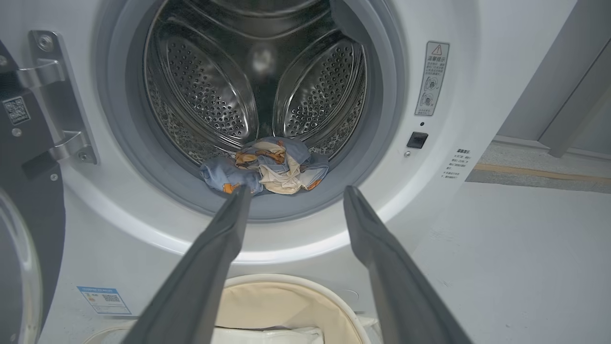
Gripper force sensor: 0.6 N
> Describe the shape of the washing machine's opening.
The opening is round.
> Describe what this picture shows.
A two-fingered gripper faces an open white front-loading washing machine with a small bundle of blue, cream and orange-brown fabric inside, and a cream-colored container sits below it.
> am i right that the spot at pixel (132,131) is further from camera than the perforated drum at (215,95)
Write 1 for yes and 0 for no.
0
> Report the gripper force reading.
The gripper force reading is 0.6 N.
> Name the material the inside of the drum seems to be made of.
Shiny metal, likely stainless steel
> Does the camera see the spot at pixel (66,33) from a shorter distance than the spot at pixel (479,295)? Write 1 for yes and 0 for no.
1
